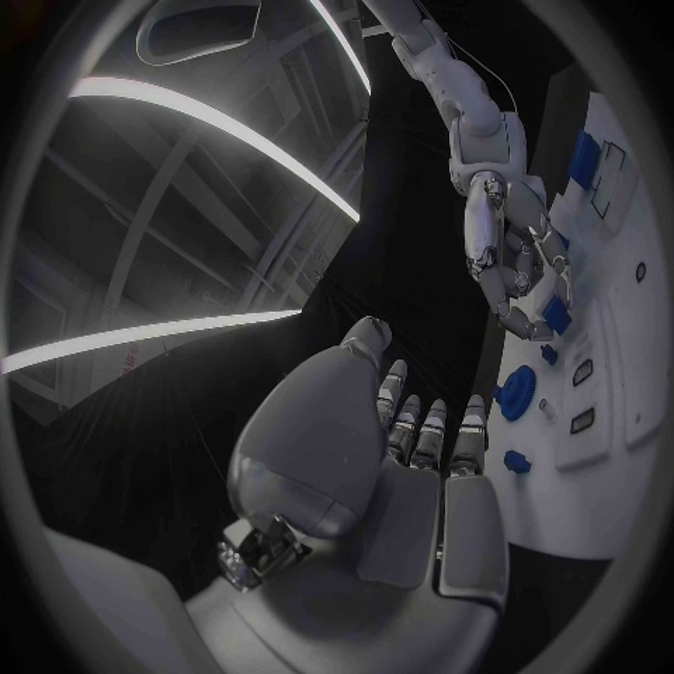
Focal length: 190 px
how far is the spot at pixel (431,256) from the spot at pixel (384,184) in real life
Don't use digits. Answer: Sixty-one centimetres.
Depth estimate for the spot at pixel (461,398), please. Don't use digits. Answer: Ninety-four centimetres.
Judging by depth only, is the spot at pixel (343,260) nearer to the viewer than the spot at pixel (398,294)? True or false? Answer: False.
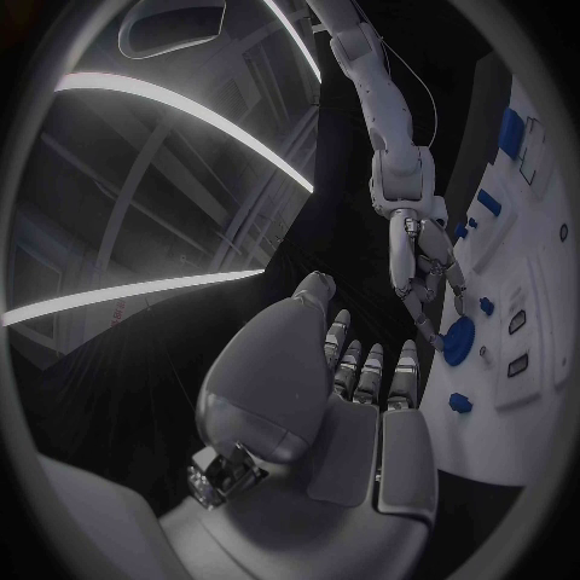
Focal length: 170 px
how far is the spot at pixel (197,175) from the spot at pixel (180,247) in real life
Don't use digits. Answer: Eighty-five centimetres.
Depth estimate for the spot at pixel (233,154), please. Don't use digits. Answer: Two hundred six centimetres.
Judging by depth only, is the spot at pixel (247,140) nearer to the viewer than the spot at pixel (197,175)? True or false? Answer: True.
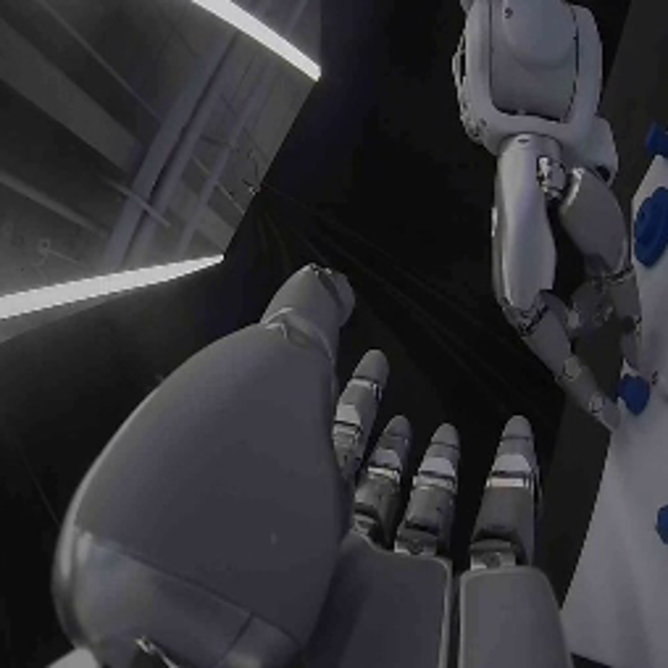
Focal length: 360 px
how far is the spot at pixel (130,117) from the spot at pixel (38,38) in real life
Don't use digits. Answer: Seventy-nine centimetres.
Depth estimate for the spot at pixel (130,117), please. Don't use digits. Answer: Two hundred four centimetres.
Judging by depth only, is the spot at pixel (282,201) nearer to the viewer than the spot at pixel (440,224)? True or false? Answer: False.
